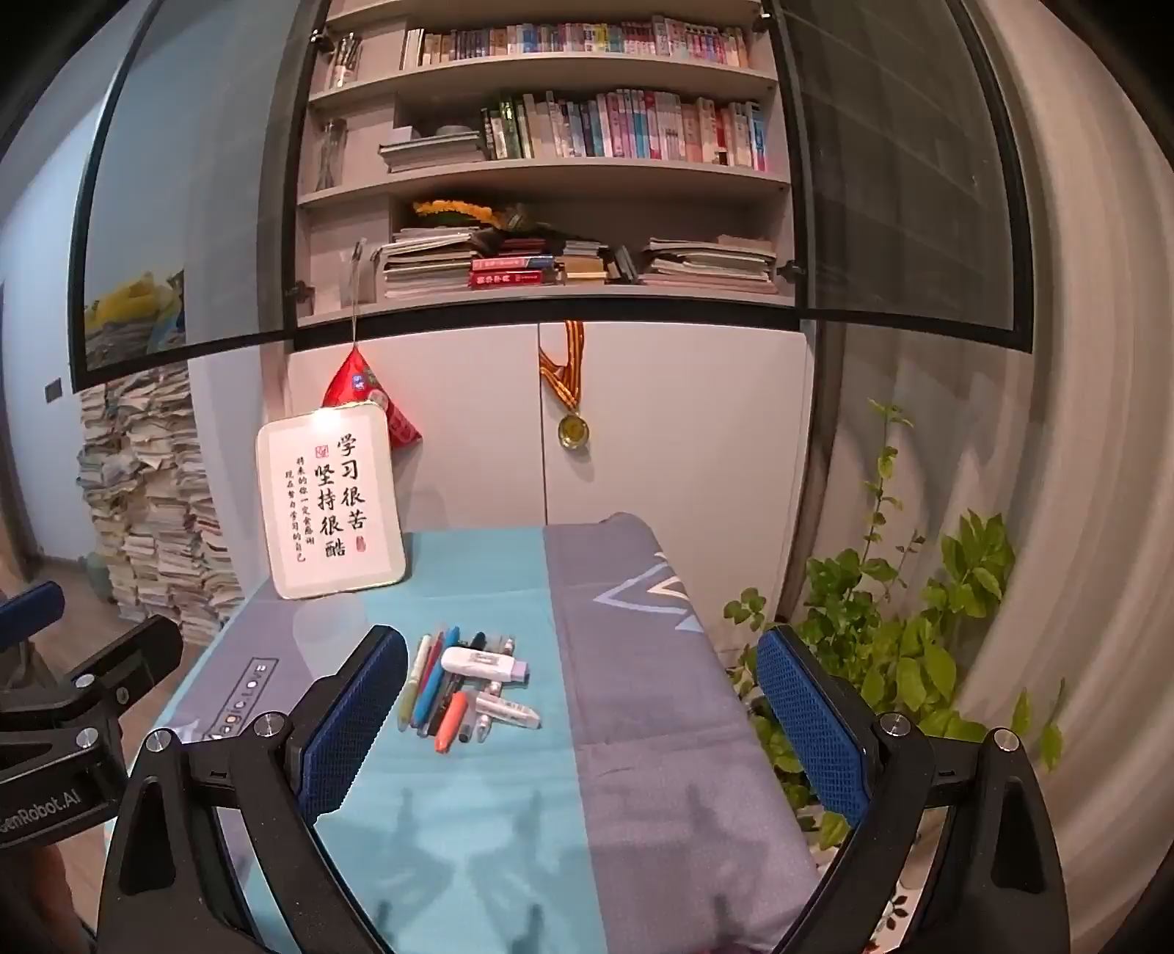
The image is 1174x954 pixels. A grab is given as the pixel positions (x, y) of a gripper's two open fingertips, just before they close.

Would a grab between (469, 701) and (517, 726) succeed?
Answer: No

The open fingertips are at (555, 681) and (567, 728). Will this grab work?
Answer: No

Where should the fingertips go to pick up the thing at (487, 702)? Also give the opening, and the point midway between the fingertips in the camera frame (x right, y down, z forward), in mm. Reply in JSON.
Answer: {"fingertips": [[507, 695], [508, 738]], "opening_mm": 50, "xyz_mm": [-64, 182, 350]}

